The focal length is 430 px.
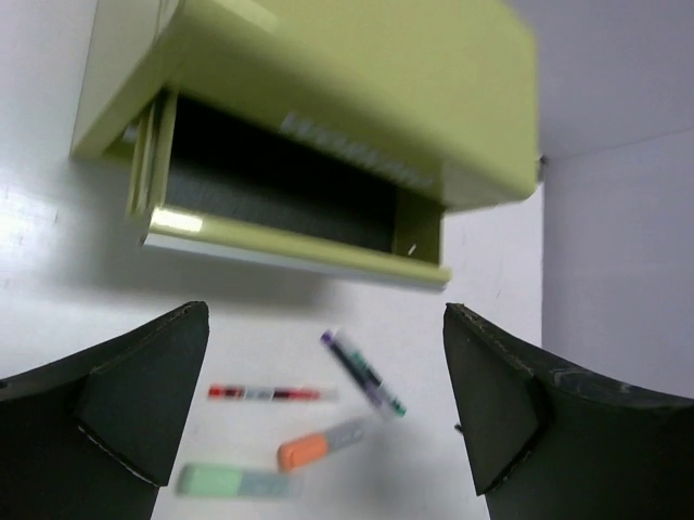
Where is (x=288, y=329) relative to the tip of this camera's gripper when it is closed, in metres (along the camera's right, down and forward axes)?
(-0.043, 0.047, 0.262)

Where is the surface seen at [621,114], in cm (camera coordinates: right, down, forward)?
(48.0, -25.4, 71.3)

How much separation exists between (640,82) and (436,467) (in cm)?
63.4

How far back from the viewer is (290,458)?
15.14 inches

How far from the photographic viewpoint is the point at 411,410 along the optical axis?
0.521 m

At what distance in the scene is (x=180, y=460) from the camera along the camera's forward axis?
33.3 centimetres

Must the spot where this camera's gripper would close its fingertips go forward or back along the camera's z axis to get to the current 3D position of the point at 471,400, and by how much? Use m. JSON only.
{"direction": "back", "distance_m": 0.032}

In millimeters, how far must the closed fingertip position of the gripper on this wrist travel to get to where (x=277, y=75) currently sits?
111

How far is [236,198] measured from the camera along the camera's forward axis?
0.286m

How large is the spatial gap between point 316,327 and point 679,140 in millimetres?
747

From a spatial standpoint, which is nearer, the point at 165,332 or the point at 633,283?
the point at 165,332

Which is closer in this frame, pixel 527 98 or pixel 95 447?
pixel 95 447

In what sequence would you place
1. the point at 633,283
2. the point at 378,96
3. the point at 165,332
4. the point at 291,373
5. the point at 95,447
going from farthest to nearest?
the point at 633,283, the point at 291,373, the point at 378,96, the point at 165,332, the point at 95,447

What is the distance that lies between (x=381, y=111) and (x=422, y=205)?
16.7 cm

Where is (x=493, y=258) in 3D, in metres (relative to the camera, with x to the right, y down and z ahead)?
(0.251, -0.009, 0.687)

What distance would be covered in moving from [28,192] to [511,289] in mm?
667

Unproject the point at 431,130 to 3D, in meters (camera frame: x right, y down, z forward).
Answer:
(0.053, -0.077, 0.244)

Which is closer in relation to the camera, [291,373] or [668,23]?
[291,373]

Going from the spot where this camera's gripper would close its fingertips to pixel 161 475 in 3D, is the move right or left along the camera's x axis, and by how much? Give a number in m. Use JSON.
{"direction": "left", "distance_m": 0.042}

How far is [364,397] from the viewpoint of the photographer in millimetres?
471

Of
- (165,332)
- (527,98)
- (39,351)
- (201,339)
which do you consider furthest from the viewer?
(527,98)

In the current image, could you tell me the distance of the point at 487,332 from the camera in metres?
0.110

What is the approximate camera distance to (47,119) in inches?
11.46

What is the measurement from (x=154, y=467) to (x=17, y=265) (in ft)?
0.779

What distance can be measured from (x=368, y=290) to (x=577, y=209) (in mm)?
583

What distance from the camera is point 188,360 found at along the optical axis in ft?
0.431

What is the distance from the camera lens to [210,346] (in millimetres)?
358
